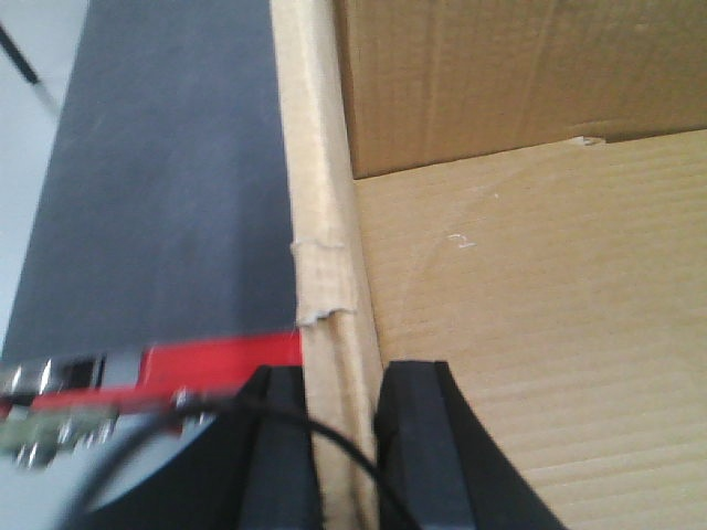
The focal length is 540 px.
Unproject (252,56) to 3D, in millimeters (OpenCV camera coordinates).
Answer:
(-109, -224, 664)

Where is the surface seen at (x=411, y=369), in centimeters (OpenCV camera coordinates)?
(1.3, 2.4, 10.4)

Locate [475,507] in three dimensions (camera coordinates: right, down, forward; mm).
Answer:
(17, 34, 70)

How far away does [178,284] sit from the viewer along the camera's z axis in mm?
505

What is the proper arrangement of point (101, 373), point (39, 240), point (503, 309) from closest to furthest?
point (503, 309) < point (101, 373) < point (39, 240)

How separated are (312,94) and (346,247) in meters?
0.04

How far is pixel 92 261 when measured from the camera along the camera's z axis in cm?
53.3

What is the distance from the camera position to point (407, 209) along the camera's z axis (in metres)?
0.33

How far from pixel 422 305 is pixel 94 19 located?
0.66 m

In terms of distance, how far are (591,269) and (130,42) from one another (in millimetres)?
624

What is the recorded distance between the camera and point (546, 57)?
27.1 cm

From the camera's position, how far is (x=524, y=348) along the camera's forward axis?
28.7 centimetres

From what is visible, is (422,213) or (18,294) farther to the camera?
(18,294)

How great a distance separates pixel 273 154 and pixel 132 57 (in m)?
0.25

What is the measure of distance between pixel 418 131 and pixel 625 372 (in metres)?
0.17

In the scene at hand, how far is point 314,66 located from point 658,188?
0.28 metres

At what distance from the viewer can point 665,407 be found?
0.884 ft

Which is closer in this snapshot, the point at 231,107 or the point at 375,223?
the point at 375,223

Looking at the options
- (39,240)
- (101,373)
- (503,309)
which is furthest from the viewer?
(39,240)

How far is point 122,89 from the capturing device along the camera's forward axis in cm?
65.6

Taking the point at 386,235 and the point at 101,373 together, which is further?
the point at 101,373

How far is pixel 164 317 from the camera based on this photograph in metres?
0.49

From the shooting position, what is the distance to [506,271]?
12.21 inches
